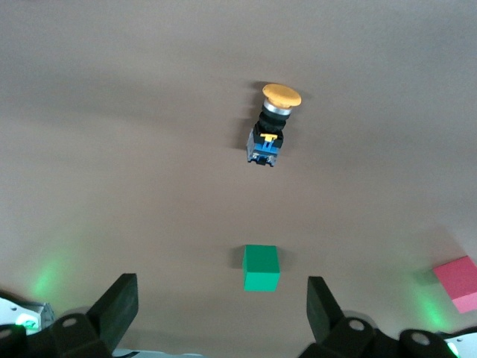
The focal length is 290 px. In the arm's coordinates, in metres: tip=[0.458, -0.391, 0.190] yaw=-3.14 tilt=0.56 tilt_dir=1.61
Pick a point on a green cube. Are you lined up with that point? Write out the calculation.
Green cube: at (261, 265)
Where the gripper would land: (225, 130)
Error right in the picture ≈ 0.043 m
Error up in the picture ≈ -0.205 m
Picture right, in the arm's axes = (cos(yaw), sin(yaw)) = (cos(-3.14), sin(-3.14)) = (-1.000, -0.002)
Picture up, in the arm's axes = (-sin(yaw), cos(yaw)) = (0.002, -1.000)
Move = error right × picture right + error up × picture up = 0.043 × (-1.000, -0.002) + (-0.205) × (0.002, -1.000) = (-0.043, 0.205) m
Target = tip + move = (0.458, -0.391) + (-0.043, 0.205) = (0.415, -0.186) m
Length of the move = √((-0.043)² + 0.205²) = 0.209 m
Lined up (within 0.02 m)? 0.209 ≥ 0.02, so no
